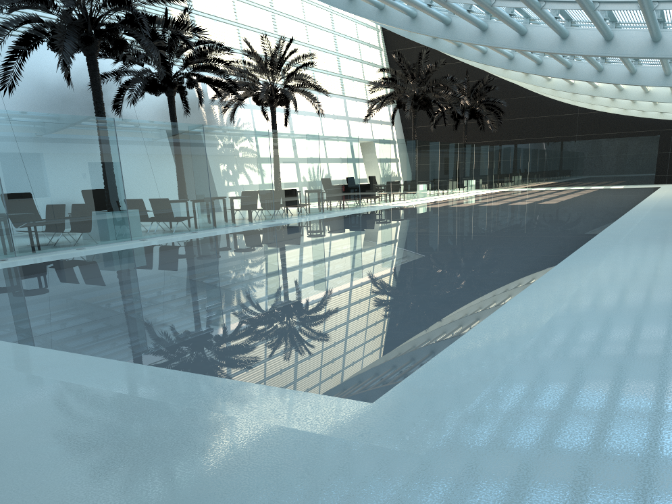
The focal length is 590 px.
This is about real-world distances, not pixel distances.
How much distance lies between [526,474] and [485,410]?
2.36 feet

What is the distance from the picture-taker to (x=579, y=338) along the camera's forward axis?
437cm

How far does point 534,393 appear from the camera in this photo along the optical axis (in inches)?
130

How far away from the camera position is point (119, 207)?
1373 centimetres

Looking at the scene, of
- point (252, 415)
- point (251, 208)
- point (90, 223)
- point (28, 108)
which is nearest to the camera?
point (252, 415)

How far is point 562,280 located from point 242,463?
5.39 meters

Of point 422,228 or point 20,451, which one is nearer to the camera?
point 20,451

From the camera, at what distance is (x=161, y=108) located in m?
24.0

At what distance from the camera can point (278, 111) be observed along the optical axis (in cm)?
3077

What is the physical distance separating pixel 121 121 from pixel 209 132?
287cm

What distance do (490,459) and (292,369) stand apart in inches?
73.0

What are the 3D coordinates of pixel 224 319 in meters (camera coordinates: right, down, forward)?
(-1.08, 0.65, 5.70)

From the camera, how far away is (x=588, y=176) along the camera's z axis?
36.4 meters

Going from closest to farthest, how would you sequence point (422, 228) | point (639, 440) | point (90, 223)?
point (639, 440), point (90, 223), point (422, 228)

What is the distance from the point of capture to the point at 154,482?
2.43m

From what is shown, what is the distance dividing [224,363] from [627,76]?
19031mm

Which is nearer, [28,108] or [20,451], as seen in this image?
[20,451]

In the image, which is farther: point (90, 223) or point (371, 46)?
point (371, 46)

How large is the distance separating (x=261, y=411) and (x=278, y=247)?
8.56 metres

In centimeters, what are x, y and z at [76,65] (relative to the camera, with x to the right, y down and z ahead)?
(-862, -605, 2115)

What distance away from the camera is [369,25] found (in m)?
41.7

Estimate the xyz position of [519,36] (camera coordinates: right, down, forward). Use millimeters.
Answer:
(4333, -4983, 15069)

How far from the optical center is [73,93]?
2076 cm
